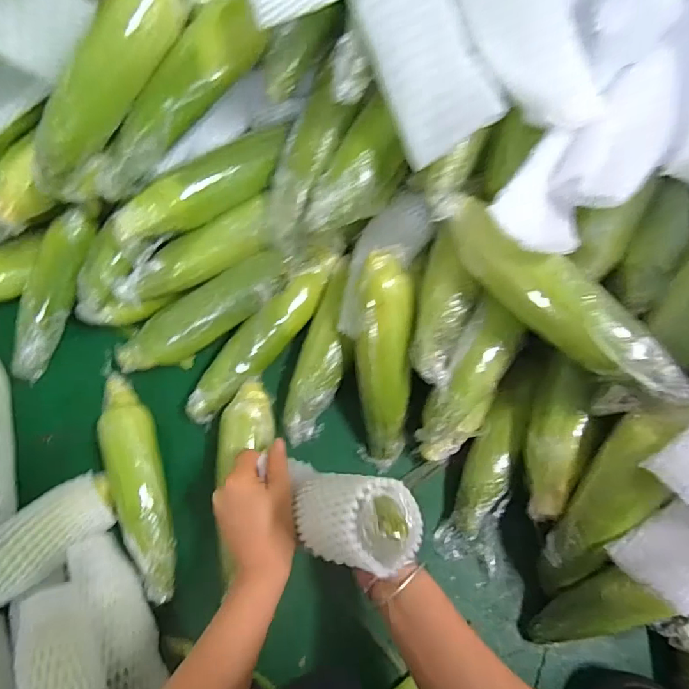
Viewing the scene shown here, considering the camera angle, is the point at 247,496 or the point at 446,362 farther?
the point at 446,362

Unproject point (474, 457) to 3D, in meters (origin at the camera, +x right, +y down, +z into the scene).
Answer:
(0.130, 0.120, 0.513)

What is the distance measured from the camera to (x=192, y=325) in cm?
52.0

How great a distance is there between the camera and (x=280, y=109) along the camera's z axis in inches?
21.06

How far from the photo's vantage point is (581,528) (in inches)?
17.46

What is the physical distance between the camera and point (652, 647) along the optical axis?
0.502 m

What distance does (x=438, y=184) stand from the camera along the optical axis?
1.469ft

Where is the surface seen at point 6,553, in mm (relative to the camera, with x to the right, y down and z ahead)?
(-319, 198, 397)

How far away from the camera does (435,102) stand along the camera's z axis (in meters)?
0.431

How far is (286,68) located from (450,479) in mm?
444

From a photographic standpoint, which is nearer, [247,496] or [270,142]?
[247,496]

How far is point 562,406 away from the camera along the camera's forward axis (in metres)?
0.475

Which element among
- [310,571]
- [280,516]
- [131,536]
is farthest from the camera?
[310,571]

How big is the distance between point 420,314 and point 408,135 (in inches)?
6.11

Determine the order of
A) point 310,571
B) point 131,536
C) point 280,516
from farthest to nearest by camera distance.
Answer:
point 310,571 > point 131,536 > point 280,516

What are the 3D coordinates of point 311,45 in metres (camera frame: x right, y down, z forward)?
(-0.036, -0.276, 0.491)

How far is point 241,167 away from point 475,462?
0.383 meters

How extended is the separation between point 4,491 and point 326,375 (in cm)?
36.6

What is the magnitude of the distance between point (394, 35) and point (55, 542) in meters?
0.544

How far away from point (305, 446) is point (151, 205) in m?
0.302

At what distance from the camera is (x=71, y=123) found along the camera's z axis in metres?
0.419

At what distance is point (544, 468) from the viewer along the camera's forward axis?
1.555ft

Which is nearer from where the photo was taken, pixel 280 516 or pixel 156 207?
pixel 280 516
